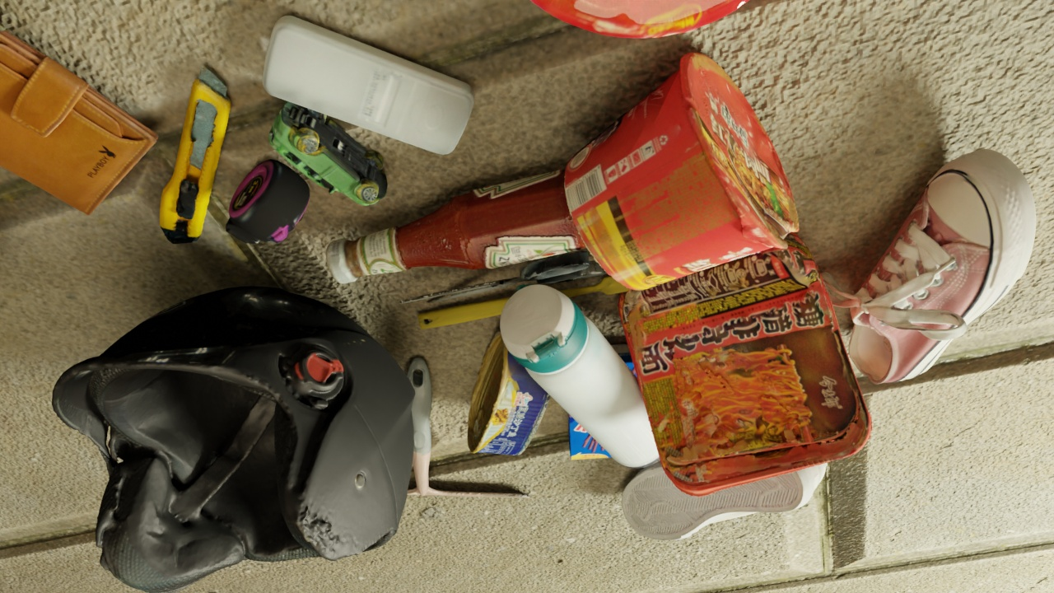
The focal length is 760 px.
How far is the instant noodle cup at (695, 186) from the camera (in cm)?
50.5
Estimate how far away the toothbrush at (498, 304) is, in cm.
65.2
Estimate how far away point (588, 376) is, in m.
0.595
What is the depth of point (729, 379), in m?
0.587
